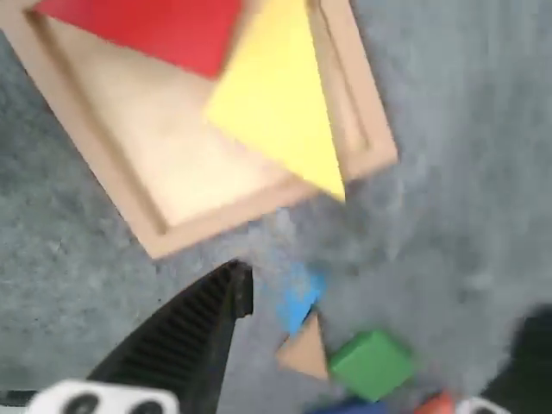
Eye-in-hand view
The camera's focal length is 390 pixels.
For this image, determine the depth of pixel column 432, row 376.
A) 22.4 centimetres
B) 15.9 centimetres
A
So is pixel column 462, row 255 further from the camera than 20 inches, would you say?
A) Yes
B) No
B
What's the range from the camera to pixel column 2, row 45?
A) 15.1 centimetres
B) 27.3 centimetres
A
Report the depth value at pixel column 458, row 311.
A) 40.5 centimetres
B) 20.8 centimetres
B
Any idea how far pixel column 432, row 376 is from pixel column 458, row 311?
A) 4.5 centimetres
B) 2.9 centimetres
A
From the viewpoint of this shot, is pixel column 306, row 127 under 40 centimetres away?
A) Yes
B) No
A
